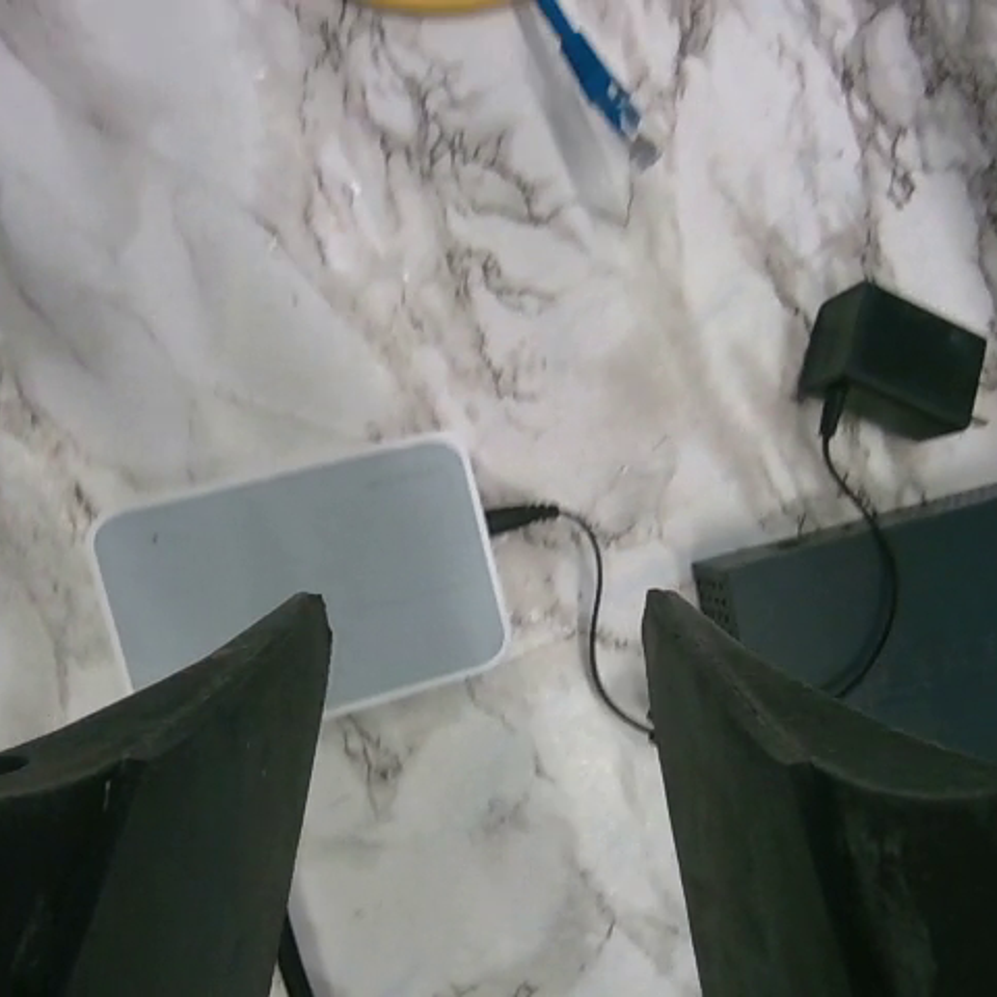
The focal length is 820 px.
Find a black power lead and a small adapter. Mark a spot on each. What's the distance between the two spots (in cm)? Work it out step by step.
Black power lead: at (516, 518), depth ≈ 24.2 cm
Small adapter: at (902, 364), depth ≈ 25.5 cm
Difference in the image plane ≈ 13.0 cm
Depth difference = 25.5 - 24.2 = 1.3 cm
Distance = sqrt(difference in the image plane^2 + depth difference^2) = sqrt(13.0^2 + 1.3^2) = 13.1 cm
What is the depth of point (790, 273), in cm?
27.5
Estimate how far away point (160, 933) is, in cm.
7.8
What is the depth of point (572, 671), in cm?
26.1
